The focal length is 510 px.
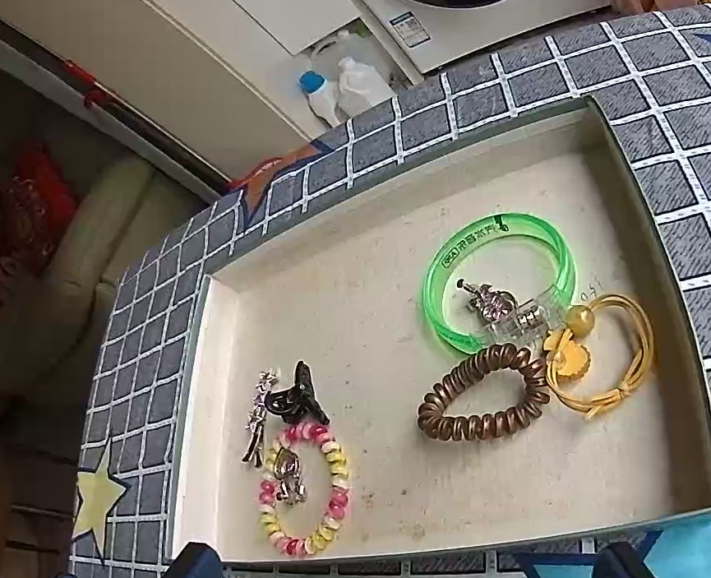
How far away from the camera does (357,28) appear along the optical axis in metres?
1.304

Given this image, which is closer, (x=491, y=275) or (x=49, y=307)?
(x=491, y=275)

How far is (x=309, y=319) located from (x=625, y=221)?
0.195m

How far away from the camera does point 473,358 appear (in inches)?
8.49

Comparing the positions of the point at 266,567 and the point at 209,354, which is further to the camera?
the point at 209,354

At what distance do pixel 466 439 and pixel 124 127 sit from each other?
126.4 centimetres

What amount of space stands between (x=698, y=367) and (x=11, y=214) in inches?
75.58

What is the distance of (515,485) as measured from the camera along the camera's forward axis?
191mm

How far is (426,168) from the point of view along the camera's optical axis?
287 millimetres

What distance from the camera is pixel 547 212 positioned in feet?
0.824

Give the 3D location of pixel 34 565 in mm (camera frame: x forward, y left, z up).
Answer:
(1488, 1312, -974)

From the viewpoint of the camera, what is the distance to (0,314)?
1.668 m

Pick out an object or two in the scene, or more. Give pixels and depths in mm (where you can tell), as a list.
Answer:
- shallow white tray (197, 427): 315 mm
- brown spiral tie (482, 395)
- pink-yellow spiral band (304, 493)
- yellow elastic (608, 353): 194 mm
- green bangle (497, 279)

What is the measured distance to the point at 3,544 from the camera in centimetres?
111.0

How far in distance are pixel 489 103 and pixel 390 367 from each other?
197mm

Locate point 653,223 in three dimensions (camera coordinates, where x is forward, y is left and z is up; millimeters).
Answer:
(178, -117, 32)

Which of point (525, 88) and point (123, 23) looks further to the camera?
point (123, 23)

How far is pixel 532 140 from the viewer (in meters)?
0.261
